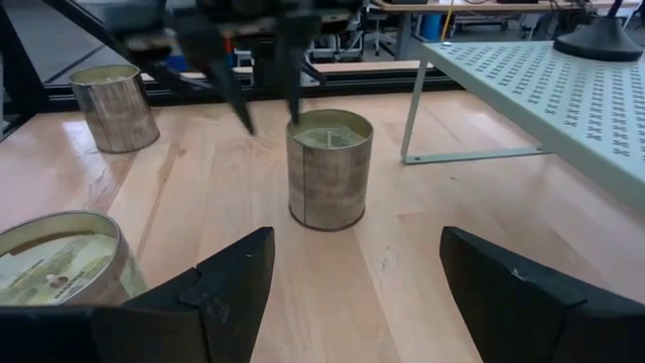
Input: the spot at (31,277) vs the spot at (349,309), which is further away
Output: spot at (349,309)
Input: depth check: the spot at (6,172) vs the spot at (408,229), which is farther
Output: spot at (6,172)
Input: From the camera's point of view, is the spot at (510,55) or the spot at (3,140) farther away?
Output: spot at (3,140)
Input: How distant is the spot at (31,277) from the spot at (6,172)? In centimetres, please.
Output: 29.4
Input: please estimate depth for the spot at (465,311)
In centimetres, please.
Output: 9.1
